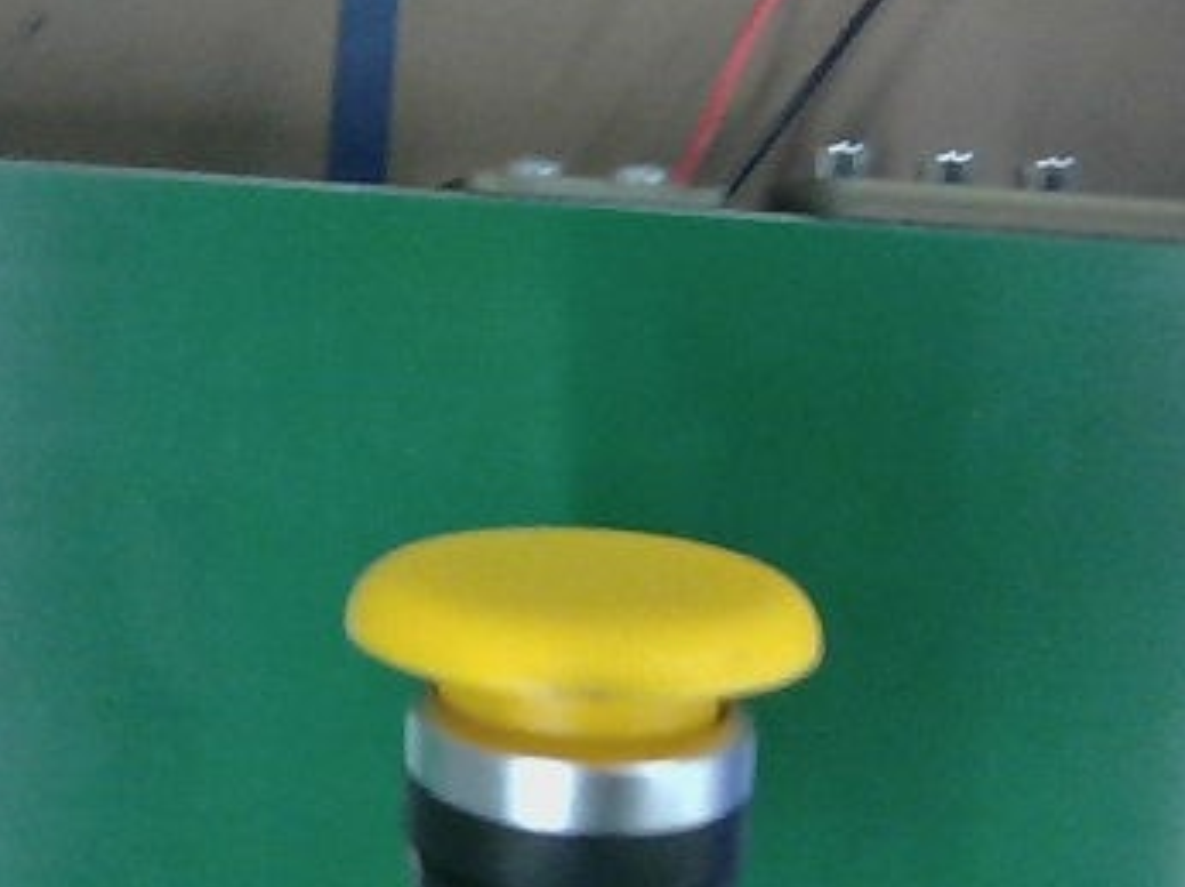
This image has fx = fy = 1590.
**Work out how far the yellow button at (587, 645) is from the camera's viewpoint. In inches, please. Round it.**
Relative to the camera, the yellow button at (587, 645) sits at a depth of 5 inches.

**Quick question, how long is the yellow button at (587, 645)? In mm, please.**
The true length of the yellow button at (587, 645), not its pixel size, is 41 millimeters.

